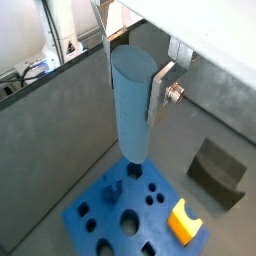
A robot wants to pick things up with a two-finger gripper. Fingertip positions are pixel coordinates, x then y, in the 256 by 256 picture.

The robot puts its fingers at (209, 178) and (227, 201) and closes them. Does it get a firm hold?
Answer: No

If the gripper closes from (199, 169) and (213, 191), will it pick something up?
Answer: No

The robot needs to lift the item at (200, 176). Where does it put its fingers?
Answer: [[215, 200], [220, 178]]

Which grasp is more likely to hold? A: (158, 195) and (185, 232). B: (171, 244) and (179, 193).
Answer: B

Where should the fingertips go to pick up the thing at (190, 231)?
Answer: [[174, 196], [191, 255]]

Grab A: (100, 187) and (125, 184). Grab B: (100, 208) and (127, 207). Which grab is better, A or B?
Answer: A

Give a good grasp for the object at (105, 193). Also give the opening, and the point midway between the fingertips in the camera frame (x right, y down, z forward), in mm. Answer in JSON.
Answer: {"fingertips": [[99, 200], [126, 181]], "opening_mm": 67, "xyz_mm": [-26, 103, 349]}

